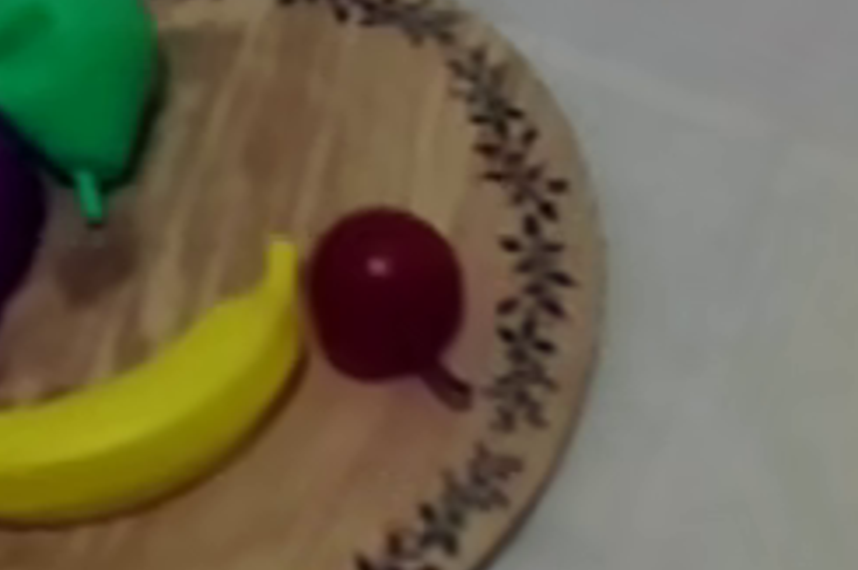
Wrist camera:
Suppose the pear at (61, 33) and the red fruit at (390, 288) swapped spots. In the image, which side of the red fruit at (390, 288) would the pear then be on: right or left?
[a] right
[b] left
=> a
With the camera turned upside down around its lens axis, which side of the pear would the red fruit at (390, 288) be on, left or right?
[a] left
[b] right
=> a
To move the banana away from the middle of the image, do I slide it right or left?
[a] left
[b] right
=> a
